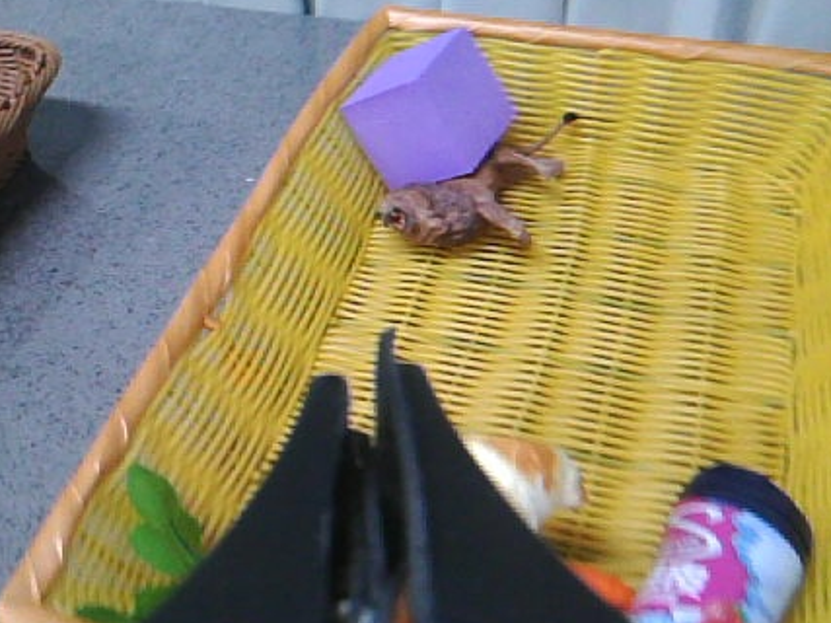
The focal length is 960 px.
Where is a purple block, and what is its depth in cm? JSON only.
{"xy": [433, 108], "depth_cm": 48.5}
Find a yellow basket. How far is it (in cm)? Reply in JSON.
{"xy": [711, 302], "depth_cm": 47.0}
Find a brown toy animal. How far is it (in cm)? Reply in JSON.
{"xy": [446, 213], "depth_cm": 48.4}
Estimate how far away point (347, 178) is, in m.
0.51
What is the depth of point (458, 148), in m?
0.49
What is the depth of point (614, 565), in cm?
37.4
